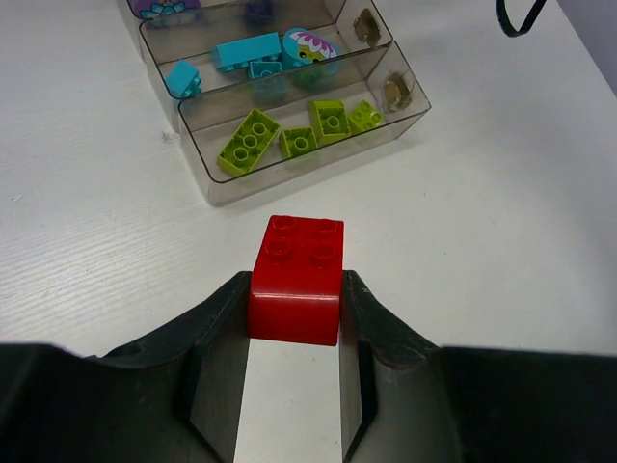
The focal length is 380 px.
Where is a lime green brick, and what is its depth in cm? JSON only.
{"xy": [245, 149], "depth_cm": 35.0}
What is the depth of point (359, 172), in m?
0.400
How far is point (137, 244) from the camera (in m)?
0.324
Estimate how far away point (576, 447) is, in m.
0.030
